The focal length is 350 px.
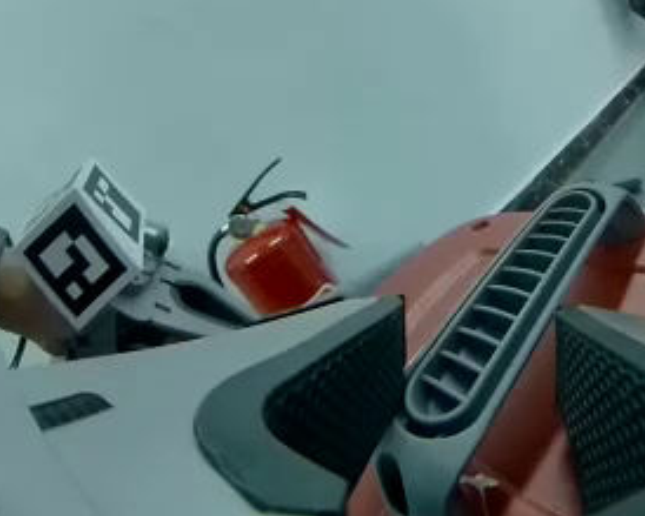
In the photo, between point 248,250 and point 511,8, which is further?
point 511,8

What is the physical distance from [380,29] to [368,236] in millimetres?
419

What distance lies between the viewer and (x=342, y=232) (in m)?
0.704

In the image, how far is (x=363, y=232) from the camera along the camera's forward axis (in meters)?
0.718

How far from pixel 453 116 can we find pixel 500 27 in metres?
0.299

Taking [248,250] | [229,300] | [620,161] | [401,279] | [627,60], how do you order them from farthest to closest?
[627,60]
[620,161]
[248,250]
[229,300]
[401,279]

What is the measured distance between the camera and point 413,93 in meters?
0.669

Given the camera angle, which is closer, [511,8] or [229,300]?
[229,300]

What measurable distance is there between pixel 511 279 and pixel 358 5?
0.682 m

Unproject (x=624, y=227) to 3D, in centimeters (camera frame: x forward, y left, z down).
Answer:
(10.8, -11.6, -0.4)

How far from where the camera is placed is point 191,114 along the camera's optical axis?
57.9cm

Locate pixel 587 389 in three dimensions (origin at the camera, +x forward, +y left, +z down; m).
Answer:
(0.087, -0.069, 0.044)

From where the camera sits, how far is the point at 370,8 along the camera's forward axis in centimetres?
59.6

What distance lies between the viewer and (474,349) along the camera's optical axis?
0.110m

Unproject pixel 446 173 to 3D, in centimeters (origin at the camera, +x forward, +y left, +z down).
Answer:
(74.2, -26.3, -17.8)

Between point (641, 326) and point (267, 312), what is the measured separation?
1.785 feet

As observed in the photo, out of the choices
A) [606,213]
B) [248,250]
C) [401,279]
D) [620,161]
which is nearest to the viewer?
[606,213]

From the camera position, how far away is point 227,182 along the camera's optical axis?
62.3cm

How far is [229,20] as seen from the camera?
546mm

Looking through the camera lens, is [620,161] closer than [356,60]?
No

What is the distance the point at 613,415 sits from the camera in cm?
7.5

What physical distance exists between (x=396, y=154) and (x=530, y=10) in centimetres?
60.8

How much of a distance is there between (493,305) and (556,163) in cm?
96.8
